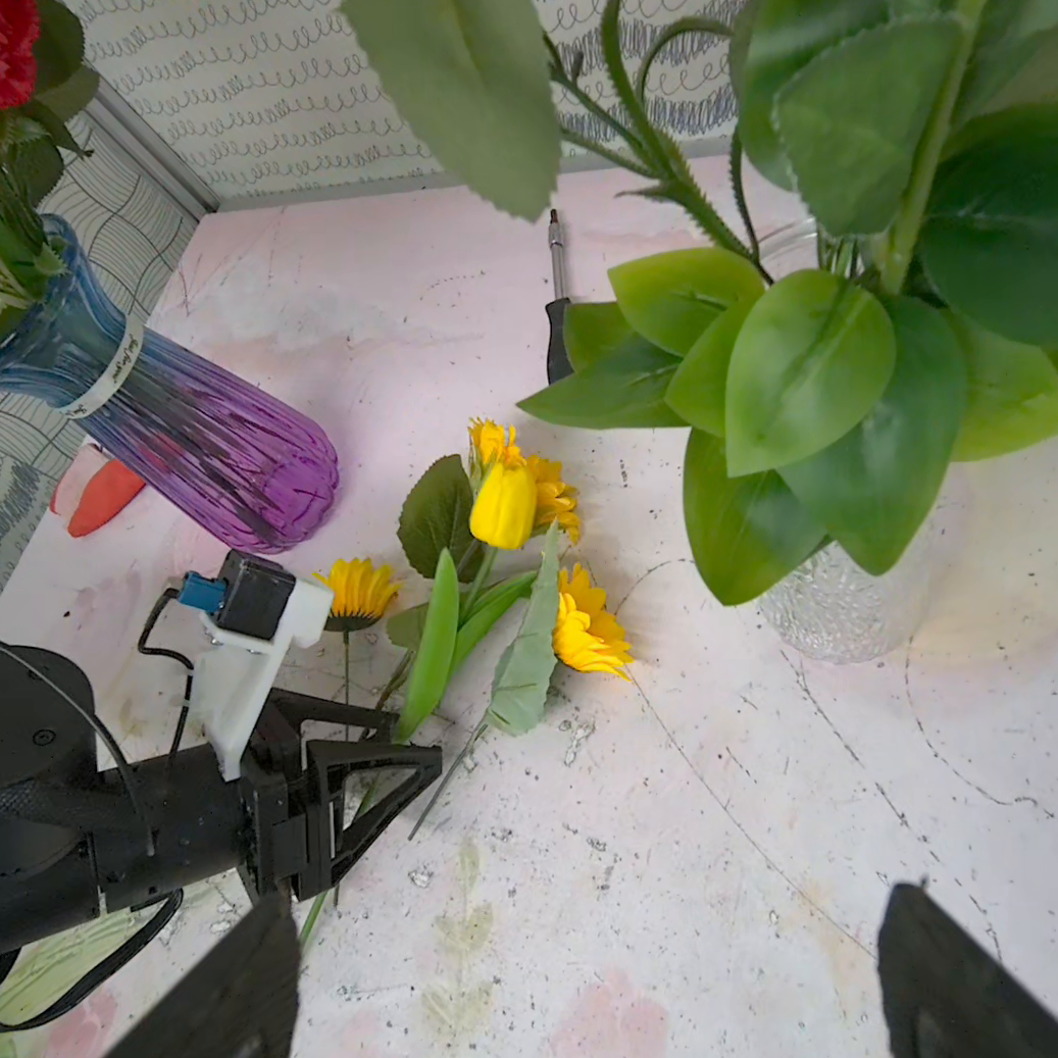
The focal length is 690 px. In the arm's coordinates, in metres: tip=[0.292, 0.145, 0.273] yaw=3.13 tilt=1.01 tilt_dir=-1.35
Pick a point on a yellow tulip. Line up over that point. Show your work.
Yellow tulip: pixel (503, 504)
Spot straight below the gripper: (777, 944)
Gap right in the image ≈ -0.114 m
Gap up in the image ≈ 0.196 m
Image right, in the arm's axes = (cos(yaw), sin(yaw)) = (cos(3.13), sin(3.13)) = (-1.000, 0.012)
Image up, in the arm's axes = (-sin(yaw), cos(yaw)) = (-0.012, -1.000)
Move = gap right × image right + gap up × image up = -0.114 × (-1.000, 0.012) + 0.196 × (-0.012, -1.000) = (0.112, -0.197) m
New position = tip + move = (0.292, 0.145) + (0.112, -0.197) = (0.404, -0.052) m
Distance to move = √(0.112² + (-0.197)²) = 0.227 m
Already lined up (within 0.02 m)? 0.227 ≥ 0.02, so no
